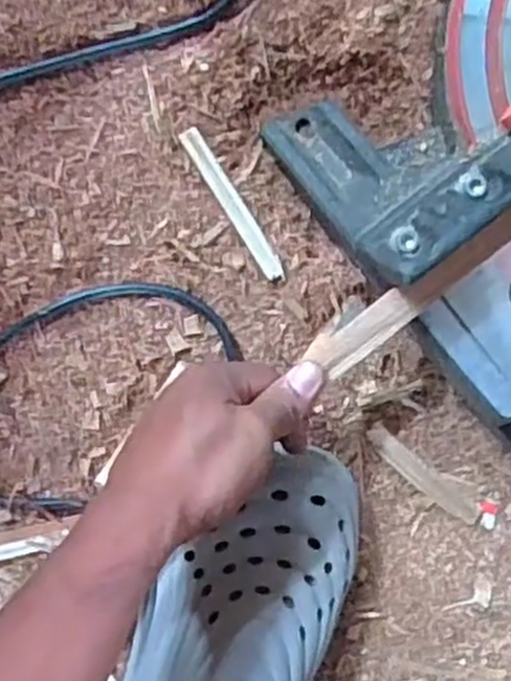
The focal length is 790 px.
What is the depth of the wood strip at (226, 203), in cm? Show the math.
Edge pixels: (185, 130), (280, 280)
Actual size ~ 11.4 cm
Size in pixels = sqrt((280 - 185)**2 + (280 - 130)**2) = 178 px
Distance from the camera = focal length * actual size / size in pixels = 790 * 11.4 / 178 = 50.6 cm
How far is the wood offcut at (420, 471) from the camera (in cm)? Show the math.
Edge pixels: (366, 435), (479, 513)
Actual size ~ 9.4 cm
Size in pixels = sqrt((479 - 366)**2 + (513 - 435)**2) = 137 px
Distance from the camera = focal length * actual size / size in pixels = 790 * 9.4 / 137 = 54.2 cm
